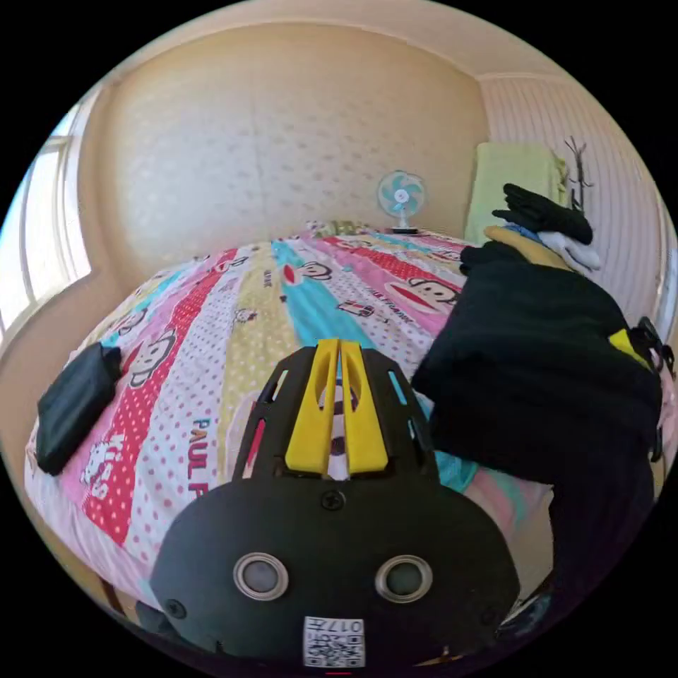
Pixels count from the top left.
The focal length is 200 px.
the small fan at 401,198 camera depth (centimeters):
107
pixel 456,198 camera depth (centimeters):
130
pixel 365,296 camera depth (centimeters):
43
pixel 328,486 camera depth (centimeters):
5
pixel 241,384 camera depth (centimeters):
23
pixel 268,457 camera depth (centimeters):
6
